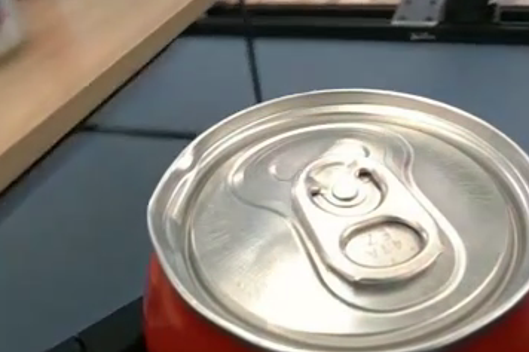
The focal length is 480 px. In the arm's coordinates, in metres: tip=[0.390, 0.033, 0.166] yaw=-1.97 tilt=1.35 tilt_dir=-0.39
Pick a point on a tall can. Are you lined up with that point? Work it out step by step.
Tall can: at (352, 327)
Spot straight below the gripper: (340, 299)
Offset right in the picture ~ -0.001 m
Offset up in the picture ~ -0.041 m
Picture right, in the arm's axes = (cos(yaw), sin(yaw)) = (cos(-1.97), sin(-1.97)) = (-0.389, -0.921)
Picture up, in the arm's axes = (-sin(yaw), cos(yaw)) = (0.921, -0.389)
Move = offset right * picture right + offset up * picture up = -0.001 * (-0.389, -0.921) + (-0.041) * (0.921, -0.389) = (-0.037, 0.017) m
Target = tip + move = (0.390, 0.033) + (-0.037, 0.017) = (0.353, 0.050) m
Distance to move = sqrt((-0.037)**2 + 0.017**2) = 0.041 m
Lined up (within 0.02 m)? 0.041 >= 0.02, so no
